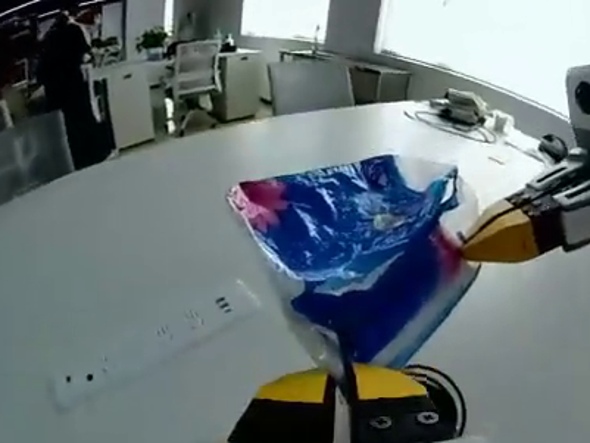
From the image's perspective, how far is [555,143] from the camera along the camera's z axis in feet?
3.195

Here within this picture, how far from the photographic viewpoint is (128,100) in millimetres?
2401

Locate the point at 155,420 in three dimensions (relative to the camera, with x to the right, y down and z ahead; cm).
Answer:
(-14.8, 19.2, 24.0)

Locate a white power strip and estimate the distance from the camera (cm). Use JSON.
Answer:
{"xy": [152, 345], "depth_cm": 31.1}

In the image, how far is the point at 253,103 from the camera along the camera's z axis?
318.3 cm

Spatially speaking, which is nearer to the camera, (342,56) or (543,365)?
(543,365)

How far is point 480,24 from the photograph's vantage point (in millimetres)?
1553

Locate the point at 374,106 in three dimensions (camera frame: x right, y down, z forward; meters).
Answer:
(0.313, -0.472, 1.177)

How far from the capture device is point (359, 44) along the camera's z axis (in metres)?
2.328

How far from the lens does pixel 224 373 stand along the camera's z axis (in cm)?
29.3

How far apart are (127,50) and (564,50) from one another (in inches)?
210.14

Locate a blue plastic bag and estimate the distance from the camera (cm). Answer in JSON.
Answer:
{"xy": [355, 247], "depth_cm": 13.2}

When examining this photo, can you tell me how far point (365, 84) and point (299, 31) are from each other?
4.928 feet

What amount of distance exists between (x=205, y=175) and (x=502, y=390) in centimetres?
63.4

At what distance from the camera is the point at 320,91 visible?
1.257 m

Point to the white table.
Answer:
(53,262)

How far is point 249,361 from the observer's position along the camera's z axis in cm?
30.6

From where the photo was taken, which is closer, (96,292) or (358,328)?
(358,328)

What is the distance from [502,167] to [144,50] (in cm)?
335.4

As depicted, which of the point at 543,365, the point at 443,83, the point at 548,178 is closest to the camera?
the point at 548,178
